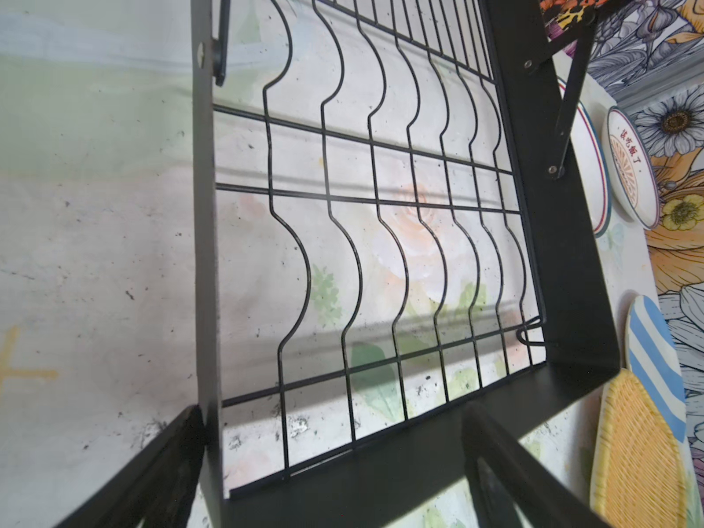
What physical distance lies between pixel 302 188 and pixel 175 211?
0.224 feet

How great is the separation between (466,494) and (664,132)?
769mm

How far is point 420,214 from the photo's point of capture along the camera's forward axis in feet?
0.735

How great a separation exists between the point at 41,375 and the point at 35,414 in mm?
13

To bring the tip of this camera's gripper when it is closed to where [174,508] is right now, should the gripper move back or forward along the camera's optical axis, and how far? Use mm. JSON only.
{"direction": "back", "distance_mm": 19}

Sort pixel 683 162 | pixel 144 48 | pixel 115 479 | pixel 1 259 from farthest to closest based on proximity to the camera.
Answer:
pixel 683 162
pixel 144 48
pixel 1 259
pixel 115 479

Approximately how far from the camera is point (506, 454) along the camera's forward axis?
0.079 metres

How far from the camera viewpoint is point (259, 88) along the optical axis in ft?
0.558

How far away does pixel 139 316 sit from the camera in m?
0.128

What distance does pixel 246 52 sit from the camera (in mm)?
170

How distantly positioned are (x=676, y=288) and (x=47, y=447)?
2.806ft

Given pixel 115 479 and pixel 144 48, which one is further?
pixel 144 48

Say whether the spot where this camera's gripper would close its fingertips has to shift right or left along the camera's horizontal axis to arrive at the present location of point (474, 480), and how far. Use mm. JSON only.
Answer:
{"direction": "right", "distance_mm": 43}

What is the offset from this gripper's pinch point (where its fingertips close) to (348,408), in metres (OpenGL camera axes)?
(0.003, -0.031, -0.081)

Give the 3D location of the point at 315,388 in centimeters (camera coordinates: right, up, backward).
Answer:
(-2.1, -6.5, -16.7)

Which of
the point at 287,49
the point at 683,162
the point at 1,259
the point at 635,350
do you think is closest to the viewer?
the point at 1,259

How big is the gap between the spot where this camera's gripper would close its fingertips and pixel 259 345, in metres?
0.073

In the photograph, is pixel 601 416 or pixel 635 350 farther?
pixel 635 350

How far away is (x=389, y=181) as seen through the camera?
210 mm

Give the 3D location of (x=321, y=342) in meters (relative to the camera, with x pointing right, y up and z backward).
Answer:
(-0.018, -0.042, -0.172)

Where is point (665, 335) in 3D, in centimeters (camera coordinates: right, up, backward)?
(49.7, -10.6, -50.6)

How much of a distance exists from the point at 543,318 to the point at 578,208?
0.088 m

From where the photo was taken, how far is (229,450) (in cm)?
14.1

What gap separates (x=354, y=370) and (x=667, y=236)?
29.03 inches

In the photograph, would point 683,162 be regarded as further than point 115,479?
Yes

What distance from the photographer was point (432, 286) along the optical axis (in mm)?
224

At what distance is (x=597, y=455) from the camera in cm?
29.4
